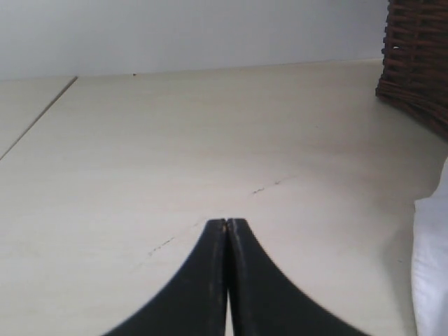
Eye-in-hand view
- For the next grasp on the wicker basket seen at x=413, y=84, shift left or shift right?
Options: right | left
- right
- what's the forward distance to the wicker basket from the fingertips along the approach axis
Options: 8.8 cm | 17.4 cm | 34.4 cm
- 34.4 cm
